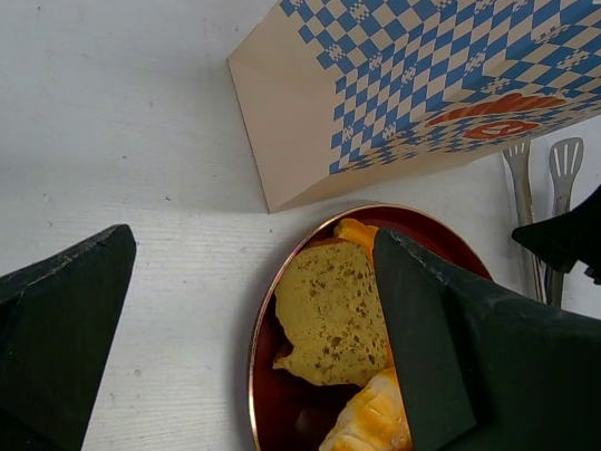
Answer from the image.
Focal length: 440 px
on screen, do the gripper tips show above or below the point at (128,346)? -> The gripper tips appear above the point at (128,346) in the frame.
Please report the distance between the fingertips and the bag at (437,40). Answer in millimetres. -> 153 millimetres, roughly.
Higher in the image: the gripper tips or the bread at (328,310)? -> The gripper tips are higher in the image.
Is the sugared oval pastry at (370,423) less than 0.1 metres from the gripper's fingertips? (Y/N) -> N
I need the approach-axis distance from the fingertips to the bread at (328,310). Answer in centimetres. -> About 6.2 centimetres along the axis.
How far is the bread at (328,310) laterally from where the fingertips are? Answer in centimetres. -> I'd say 5.4 centimetres right.
